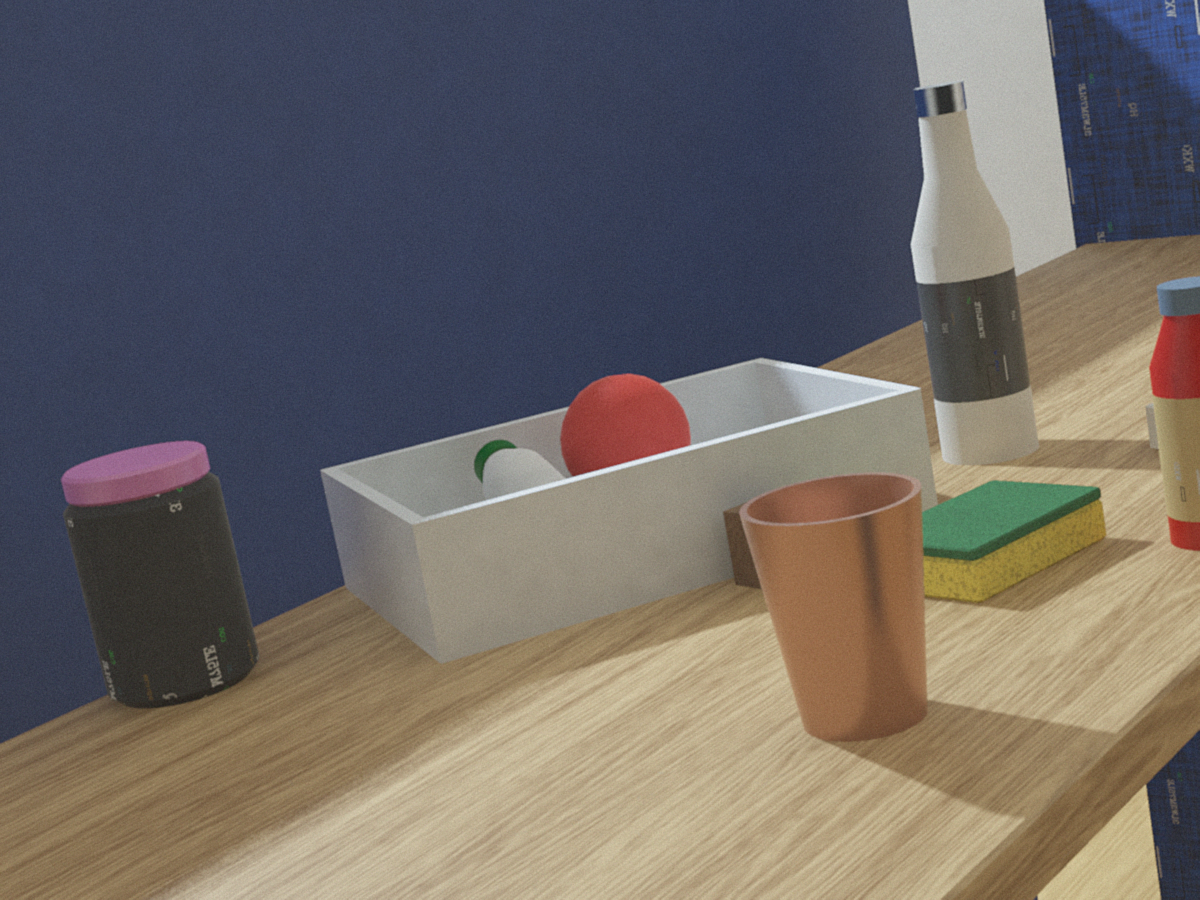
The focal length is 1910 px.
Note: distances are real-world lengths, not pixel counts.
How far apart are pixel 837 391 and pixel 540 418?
186 millimetres

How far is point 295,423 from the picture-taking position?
1376 millimetres

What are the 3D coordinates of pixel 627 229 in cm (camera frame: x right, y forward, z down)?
(2.4, 167.7, -19.3)

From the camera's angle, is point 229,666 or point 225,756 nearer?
point 225,756

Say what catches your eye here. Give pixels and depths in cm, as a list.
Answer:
- cup [846, 599]: 75.7 cm
- jar [159, 575]: 97.6 cm

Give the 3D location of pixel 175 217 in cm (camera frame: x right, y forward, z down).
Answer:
(-28.8, 129.5, -15.8)

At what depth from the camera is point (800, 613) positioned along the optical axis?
767mm

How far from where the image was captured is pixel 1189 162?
1.897 m

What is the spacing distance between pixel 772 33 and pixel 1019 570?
1030mm

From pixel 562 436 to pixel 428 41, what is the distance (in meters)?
0.489

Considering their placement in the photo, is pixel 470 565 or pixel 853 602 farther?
pixel 470 565

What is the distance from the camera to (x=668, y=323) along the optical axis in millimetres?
1721

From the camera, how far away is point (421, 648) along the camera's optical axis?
3.329ft

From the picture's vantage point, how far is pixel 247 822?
81.4 cm

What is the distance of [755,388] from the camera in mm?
1242

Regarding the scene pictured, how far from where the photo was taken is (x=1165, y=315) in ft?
3.036

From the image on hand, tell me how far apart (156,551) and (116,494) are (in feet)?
0.116

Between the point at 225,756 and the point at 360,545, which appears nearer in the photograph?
the point at 225,756
